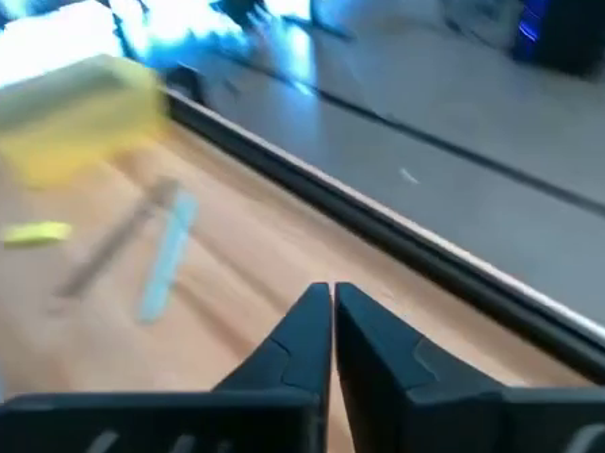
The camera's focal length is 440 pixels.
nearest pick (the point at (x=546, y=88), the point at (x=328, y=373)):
the point at (x=328, y=373)
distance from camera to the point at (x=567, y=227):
1.54 m
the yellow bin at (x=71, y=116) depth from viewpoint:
0.44 m
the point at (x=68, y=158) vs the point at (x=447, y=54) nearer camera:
the point at (x=68, y=158)
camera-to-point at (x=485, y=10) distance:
3.17 m
